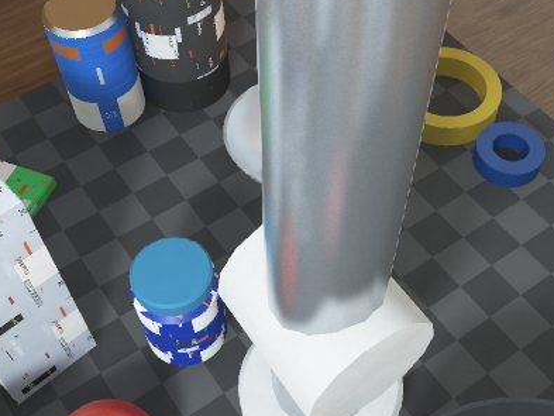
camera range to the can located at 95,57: 643 millimeters.
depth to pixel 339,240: 330 millimeters.
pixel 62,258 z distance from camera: 642 millimeters.
